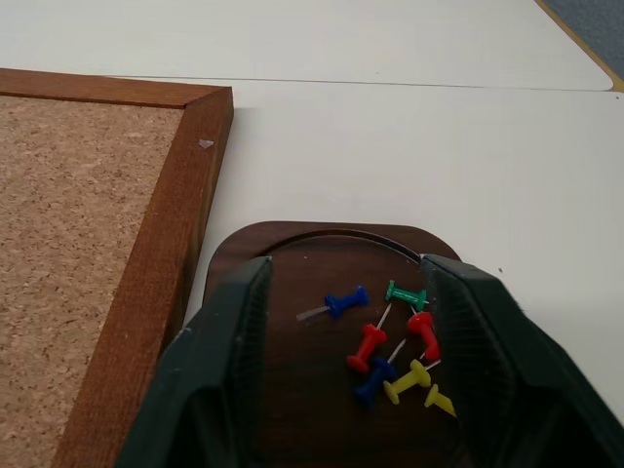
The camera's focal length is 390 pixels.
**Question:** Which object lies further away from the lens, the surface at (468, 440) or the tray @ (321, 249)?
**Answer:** The tray @ (321, 249)

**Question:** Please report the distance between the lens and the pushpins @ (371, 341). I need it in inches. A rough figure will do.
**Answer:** 5in

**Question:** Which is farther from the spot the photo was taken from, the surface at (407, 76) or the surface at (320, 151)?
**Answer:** The surface at (407, 76)

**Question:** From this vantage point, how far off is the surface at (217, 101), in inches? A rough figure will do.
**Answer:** 7in

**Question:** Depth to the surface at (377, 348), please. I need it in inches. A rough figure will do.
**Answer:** 5in

